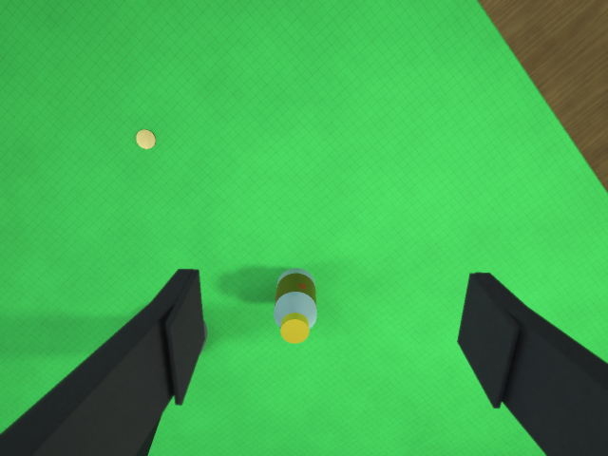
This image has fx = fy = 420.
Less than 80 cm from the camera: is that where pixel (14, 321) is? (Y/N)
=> Y.
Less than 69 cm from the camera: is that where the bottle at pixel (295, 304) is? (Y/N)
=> Y.
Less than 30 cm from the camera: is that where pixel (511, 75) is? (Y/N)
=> N.
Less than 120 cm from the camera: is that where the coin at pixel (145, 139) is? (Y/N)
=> Y.
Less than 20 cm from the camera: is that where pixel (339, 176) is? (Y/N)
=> N.
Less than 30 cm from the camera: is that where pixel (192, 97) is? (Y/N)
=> N.
